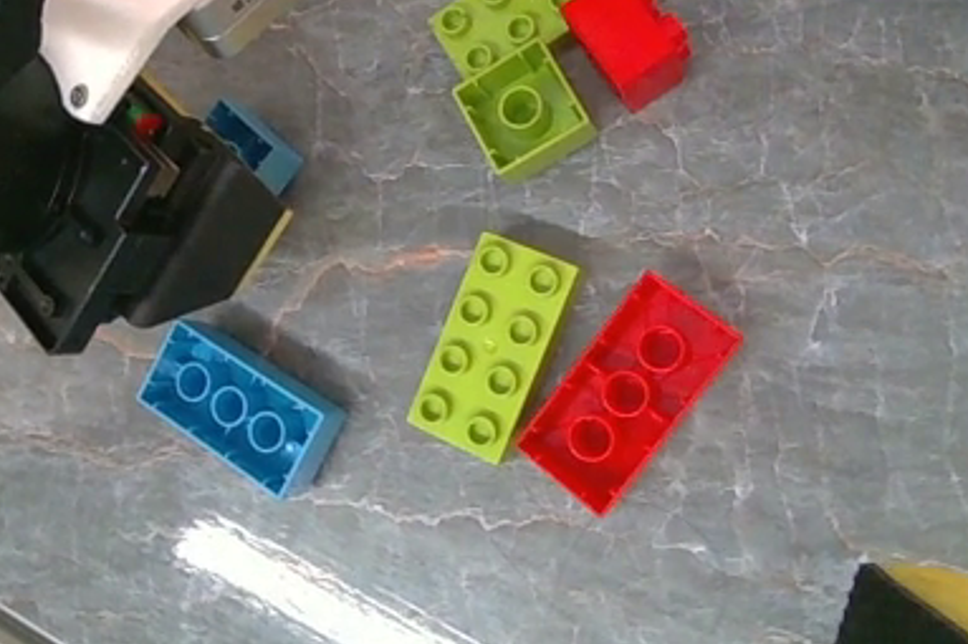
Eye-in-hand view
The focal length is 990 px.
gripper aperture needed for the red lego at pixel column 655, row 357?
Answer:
A grasp on the red lego at pixel column 655, row 357 requires a jaw opening of about 31 mm.
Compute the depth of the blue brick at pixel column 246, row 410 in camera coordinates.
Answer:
The distance from the camera to the blue brick at pixel column 246, row 410 comes out to 322 mm.
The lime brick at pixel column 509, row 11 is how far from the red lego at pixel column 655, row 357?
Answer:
Straight-line distance, the red lego at pixel column 655, row 357 to the lime brick at pixel column 509, row 11: 119 mm.
